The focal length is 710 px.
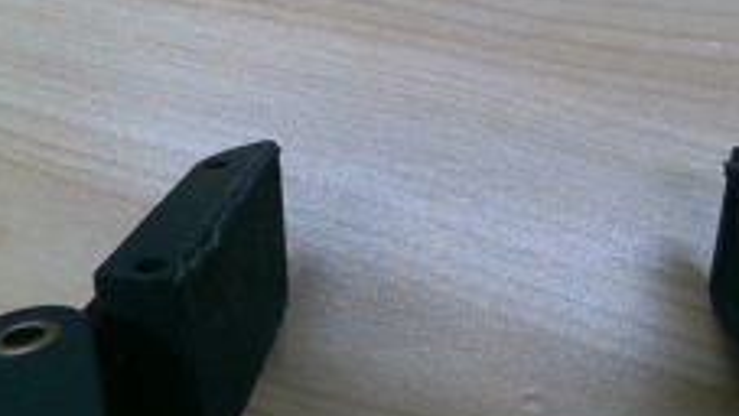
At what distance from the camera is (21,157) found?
0.12 metres

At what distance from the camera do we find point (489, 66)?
0.404 ft

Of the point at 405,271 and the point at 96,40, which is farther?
the point at 96,40

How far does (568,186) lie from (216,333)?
63 mm

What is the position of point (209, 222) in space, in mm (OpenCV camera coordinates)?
(-16, 1, 74)

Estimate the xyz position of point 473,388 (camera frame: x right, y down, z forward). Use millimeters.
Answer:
(15, 25, 100)

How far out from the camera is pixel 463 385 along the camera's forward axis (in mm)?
100

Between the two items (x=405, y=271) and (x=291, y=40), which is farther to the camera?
(x=291, y=40)

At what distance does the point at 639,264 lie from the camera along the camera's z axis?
105mm

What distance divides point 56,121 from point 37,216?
0.02 m

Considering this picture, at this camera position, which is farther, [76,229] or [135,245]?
[76,229]

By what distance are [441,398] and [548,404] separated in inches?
0.59

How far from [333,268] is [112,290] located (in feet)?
0.15

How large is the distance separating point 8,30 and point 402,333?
93 mm

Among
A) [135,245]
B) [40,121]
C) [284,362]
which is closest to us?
[135,245]

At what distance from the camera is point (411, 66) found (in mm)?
125

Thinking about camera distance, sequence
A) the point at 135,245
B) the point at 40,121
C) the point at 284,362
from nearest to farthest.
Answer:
the point at 135,245, the point at 284,362, the point at 40,121

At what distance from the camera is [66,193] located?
119 millimetres

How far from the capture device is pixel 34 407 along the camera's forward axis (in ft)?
0.19

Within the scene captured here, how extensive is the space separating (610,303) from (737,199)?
2.8 centimetres

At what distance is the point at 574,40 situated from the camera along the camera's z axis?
0.12m

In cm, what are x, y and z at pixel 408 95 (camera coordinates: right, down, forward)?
(0.7, -2.0, 12.2)

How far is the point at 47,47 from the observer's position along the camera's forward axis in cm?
13.3
